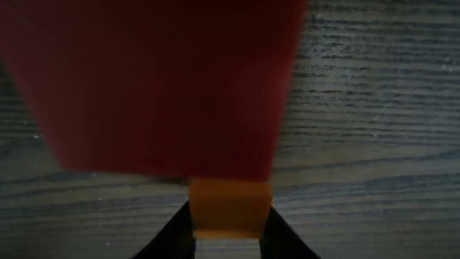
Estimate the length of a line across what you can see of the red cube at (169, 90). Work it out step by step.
Actual size ≈ 9.0 cm
Edges: (21, 90), (287, 90)
Size in pixels = 287 - 21 = 266 px
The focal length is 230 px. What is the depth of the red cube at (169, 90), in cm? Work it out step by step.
Depth = focal length × actual size / size in pixels = 230 × 9.0 / 266 = 7.8 cm
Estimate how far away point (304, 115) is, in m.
0.083
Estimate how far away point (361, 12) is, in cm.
6.4
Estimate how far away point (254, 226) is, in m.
0.084
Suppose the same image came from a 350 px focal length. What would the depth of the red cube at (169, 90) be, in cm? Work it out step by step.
Depth = focal length × actual size / size in pixels = 350 × 9.0 / 266 = 11.8 cm
